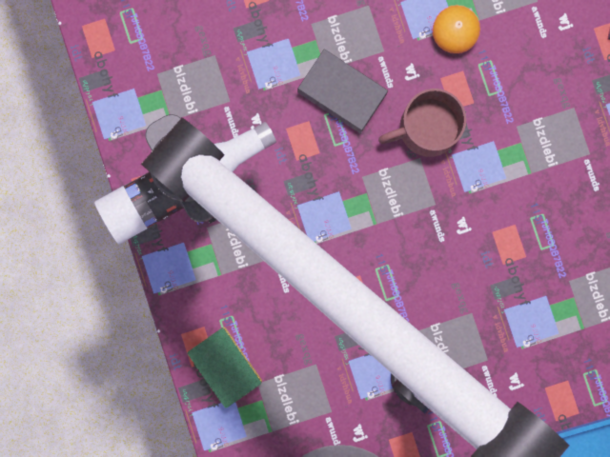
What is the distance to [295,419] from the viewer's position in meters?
1.76

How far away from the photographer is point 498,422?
1.06 metres

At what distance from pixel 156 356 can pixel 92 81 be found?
0.81m

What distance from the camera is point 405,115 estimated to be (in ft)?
5.61

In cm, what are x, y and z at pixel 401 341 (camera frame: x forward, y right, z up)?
(110.9, 8.5, -10.0)

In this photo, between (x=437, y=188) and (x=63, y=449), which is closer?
(x=437, y=188)

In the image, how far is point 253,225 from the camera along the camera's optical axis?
1.19 metres

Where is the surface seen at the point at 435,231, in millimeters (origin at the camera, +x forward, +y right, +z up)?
(1777, 184, -5)

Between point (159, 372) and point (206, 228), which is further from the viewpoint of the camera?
point (159, 372)

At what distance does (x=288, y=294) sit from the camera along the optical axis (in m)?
1.77

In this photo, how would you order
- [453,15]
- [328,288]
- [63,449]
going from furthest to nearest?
1. [63,449]
2. [453,15]
3. [328,288]

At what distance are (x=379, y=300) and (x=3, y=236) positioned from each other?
58.66 inches

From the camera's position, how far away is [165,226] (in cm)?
177.7

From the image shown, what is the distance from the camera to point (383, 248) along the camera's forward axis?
5.826ft

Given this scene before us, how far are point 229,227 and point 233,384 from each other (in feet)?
1.84

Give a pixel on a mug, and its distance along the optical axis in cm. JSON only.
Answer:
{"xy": [430, 123], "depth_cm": 178.2}

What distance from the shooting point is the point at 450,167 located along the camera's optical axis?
1.78 metres

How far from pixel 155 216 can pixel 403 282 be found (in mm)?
414

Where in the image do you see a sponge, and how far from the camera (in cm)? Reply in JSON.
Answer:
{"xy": [225, 367], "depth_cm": 172.8}
